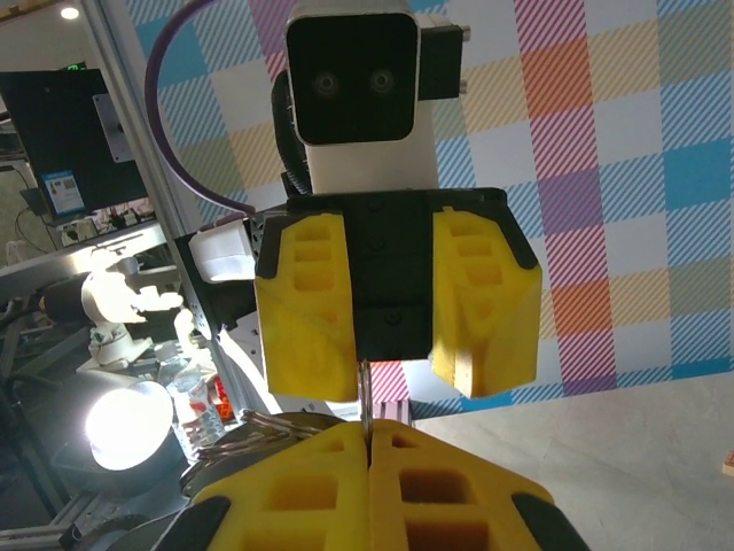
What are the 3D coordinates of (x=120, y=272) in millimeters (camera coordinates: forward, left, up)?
(939, 504, 9)

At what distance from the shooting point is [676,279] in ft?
2.267

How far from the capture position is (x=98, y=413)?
2.013 ft

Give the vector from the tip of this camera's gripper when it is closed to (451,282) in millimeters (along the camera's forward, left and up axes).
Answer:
(30, -23, 33)

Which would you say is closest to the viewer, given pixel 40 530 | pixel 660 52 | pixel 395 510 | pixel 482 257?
pixel 395 510

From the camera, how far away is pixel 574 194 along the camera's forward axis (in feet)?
2.171

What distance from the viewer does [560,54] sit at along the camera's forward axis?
0.603 meters

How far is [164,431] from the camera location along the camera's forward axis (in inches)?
26.98

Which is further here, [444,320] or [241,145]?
[241,145]

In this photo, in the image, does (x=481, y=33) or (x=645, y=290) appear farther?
(x=645, y=290)

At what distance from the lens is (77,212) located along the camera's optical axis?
30.43 inches

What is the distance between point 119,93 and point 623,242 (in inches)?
30.94

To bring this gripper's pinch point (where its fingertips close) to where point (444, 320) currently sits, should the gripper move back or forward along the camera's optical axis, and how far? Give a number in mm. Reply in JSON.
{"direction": "forward", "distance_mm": 42}

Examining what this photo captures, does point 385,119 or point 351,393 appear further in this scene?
point 385,119

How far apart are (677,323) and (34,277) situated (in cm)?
116.5

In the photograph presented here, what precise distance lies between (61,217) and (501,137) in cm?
72.4

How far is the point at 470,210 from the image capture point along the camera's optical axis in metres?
0.157

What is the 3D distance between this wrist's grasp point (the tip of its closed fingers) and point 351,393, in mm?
15

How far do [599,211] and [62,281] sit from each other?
3.644ft

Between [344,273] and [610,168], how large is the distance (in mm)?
653

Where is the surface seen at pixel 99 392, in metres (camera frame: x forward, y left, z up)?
(0.633, 0.371, -0.162)

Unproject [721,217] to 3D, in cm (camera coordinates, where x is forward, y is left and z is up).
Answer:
(65.5, -52.9, 8.7)

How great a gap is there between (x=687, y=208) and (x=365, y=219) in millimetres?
685

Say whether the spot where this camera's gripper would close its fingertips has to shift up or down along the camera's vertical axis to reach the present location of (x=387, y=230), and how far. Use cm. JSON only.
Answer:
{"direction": "up", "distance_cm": 5.3}

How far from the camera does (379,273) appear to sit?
17.4 centimetres

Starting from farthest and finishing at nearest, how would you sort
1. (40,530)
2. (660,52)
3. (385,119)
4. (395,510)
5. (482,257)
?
1. (40,530)
2. (660,52)
3. (385,119)
4. (482,257)
5. (395,510)

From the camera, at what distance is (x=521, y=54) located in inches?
23.89
